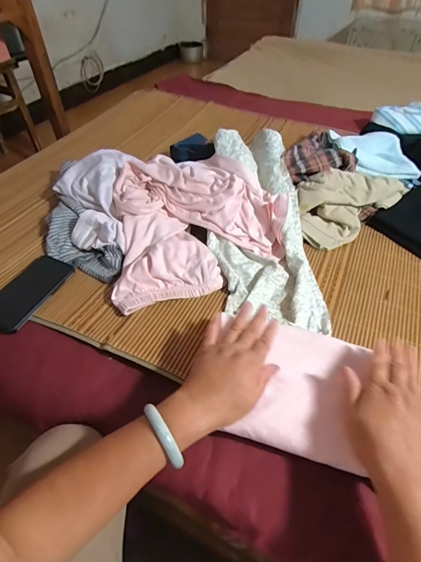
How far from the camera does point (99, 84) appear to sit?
84.31 inches

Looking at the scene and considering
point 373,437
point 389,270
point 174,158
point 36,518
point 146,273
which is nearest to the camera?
point 36,518

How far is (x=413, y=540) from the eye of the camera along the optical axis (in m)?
0.291

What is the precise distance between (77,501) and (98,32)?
246.8 centimetres

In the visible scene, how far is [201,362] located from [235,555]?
1.031 ft

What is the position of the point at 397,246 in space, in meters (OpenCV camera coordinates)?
(0.398, -0.074, 0.705)

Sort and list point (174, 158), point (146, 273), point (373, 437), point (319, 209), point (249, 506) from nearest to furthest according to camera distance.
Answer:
point (373, 437), point (249, 506), point (146, 273), point (319, 209), point (174, 158)

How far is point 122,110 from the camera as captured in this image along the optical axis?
3.432 ft

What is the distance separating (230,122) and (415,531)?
1.085 m

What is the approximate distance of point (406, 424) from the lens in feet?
1.161

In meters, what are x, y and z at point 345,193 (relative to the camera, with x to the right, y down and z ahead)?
(0.293, -0.190, 0.720)

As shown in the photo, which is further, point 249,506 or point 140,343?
point 140,343

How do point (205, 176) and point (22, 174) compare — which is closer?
point (205, 176)

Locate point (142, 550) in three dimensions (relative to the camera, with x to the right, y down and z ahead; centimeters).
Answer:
(-13.8, 54.5, 67.0)

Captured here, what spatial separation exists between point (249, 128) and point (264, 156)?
1.020ft

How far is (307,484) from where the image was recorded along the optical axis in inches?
15.46

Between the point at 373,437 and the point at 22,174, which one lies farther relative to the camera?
the point at 22,174

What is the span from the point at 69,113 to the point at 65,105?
0.156 feet

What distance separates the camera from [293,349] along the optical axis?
46.5 cm

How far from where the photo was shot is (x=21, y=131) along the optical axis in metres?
1.835

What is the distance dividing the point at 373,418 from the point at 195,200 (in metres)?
0.513

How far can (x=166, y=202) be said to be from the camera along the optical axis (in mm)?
707

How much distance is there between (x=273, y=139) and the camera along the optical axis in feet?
2.695
